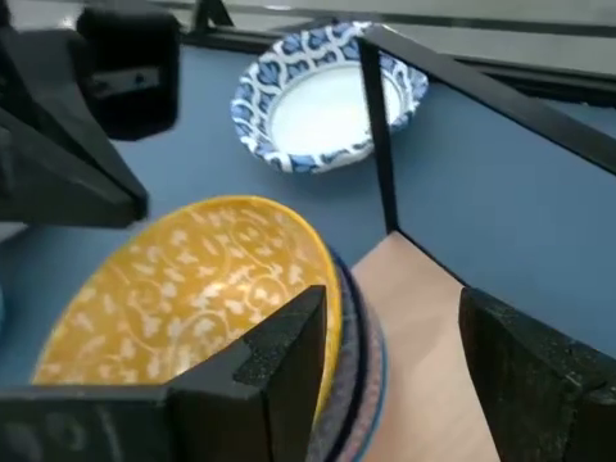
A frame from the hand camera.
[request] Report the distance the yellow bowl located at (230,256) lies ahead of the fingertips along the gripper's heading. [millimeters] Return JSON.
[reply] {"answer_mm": 75}
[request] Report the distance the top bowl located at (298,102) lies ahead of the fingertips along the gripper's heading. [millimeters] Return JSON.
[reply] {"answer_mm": 343}
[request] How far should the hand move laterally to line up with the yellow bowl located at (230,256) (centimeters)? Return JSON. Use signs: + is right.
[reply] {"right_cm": -6.7}
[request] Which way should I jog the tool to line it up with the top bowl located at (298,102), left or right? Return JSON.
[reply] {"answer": "left"}
